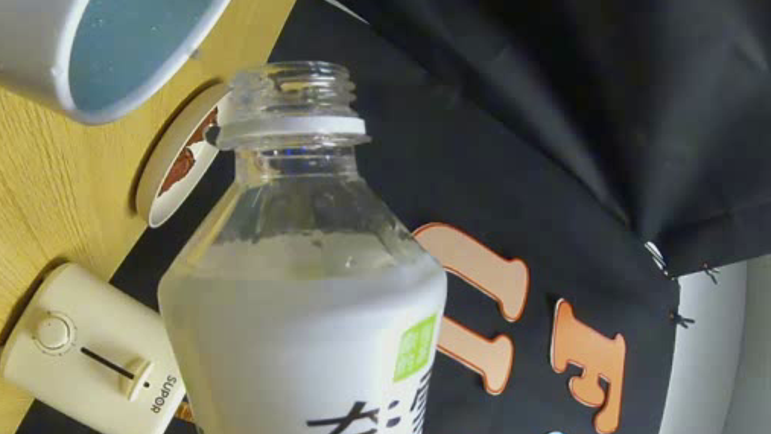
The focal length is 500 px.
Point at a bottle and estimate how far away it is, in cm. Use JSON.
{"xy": [304, 280], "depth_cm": 8.0}
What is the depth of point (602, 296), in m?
1.001
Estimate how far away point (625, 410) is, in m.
0.956
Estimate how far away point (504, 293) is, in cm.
86.5
